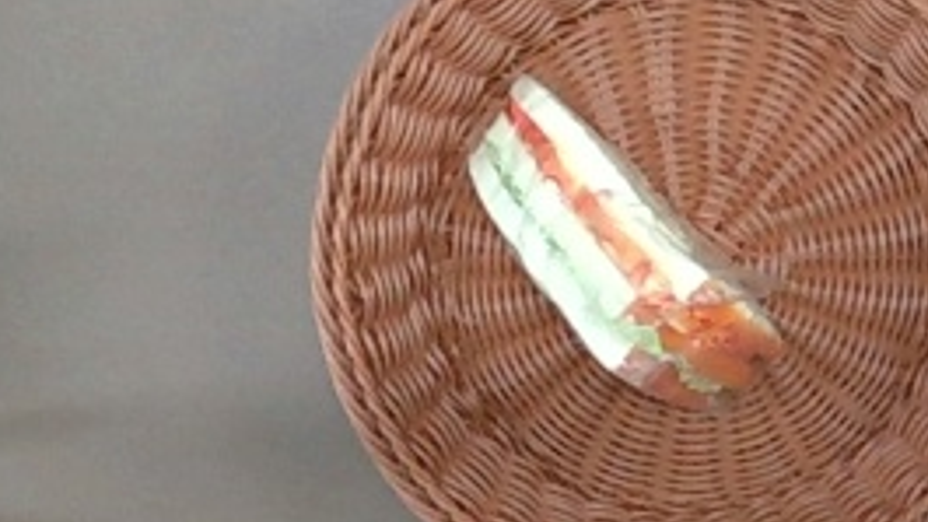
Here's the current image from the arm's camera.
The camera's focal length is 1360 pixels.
Query: Compared with the round wicker basket located at column 901, row 457, is the sandwich the object that calls for a narrower grip from the robot hand?
Result: yes
Query: If a camera held a short fixed distance away must tile images to capture a whole object, which of the round wicker basket located at column 901, row 457 or the sandwich would need fewer tiles?
Result: the sandwich
Query: Which half of the photo, right or left, would you crop off to keep the sandwich?
Result: left
